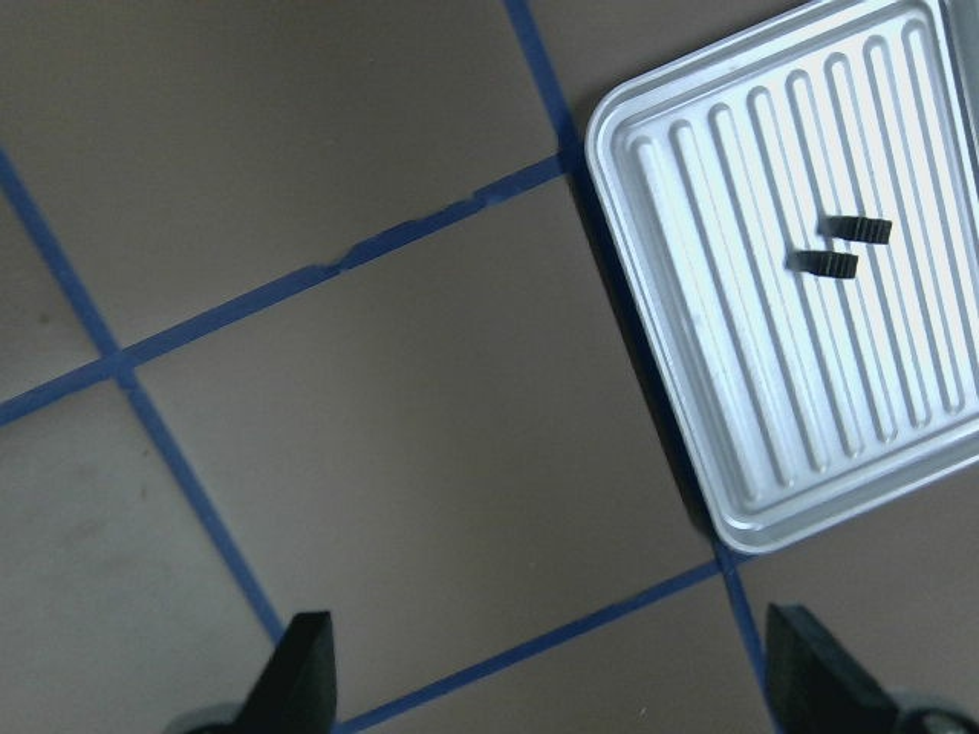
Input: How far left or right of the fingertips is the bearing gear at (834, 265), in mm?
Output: right by 161
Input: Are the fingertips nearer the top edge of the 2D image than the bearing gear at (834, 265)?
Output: no
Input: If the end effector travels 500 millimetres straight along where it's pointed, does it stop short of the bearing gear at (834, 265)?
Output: no
